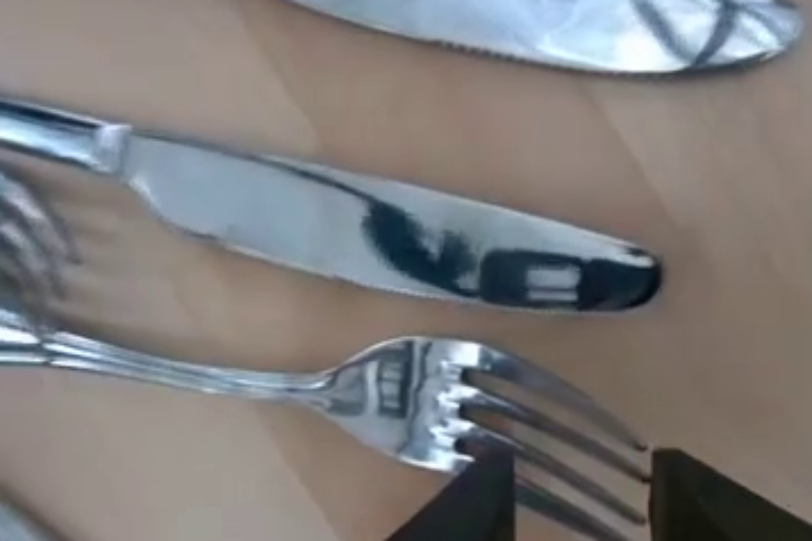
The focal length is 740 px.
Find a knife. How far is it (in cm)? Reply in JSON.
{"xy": [374, 232], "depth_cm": 14.4}
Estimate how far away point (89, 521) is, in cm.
17.7
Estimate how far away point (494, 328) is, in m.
0.145
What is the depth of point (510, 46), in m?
0.131
